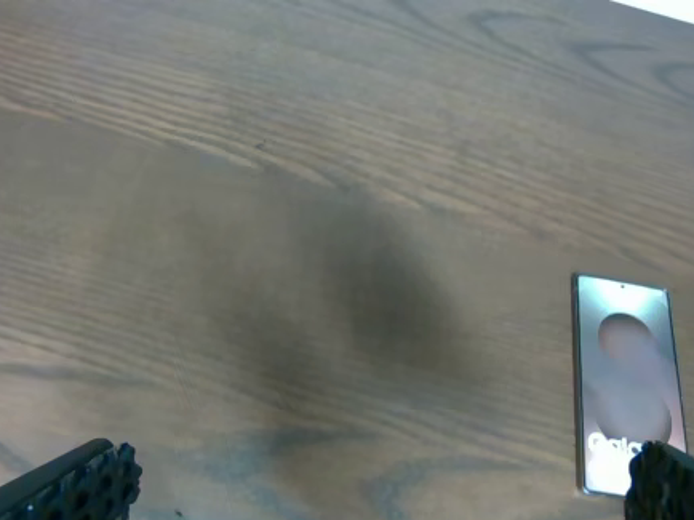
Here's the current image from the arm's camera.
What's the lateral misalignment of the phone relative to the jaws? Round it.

Right by 7 inches.

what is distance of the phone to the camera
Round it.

14 inches.

